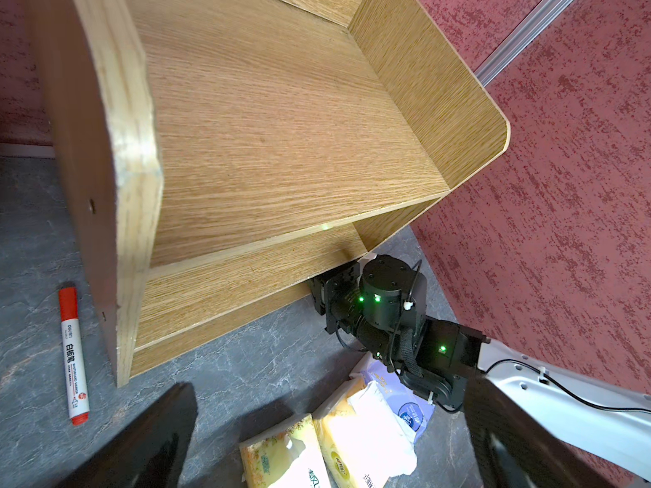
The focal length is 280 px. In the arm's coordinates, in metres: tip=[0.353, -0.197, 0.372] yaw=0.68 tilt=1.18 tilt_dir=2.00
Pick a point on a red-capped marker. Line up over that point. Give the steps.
Red-capped marker: pixel (69, 310)
Going straight down, the gripper lands at: (280, 408)
Error right in the picture ≈ -0.153 m
Error up in the picture ≈ 0.115 m
Picture right, in the arm's axes = (cos(yaw), sin(yaw)) = (cos(0.68), sin(0.68)) = (0.778, 0.629)
Picture up, in the arm's axes = (-sin(yaw), cos(yaw)) = (-0.629, 0.778)
Move = error right × picture right + error up × picture up = -0.153 × (0.778, 0.629) + 0.115 × (-0.629, 0.778) = (-0.191, -0.007) m
Goal = tip + move = (0.353, -0.197) + (-0.191, -0.007) = (0.162, -0.204) m
Distance to move = √((-0.191)² + (-0.007)²) = 0.191 m
Lined up before the move (within 0.02 m)? 0.191 ≥ 0.02, so no
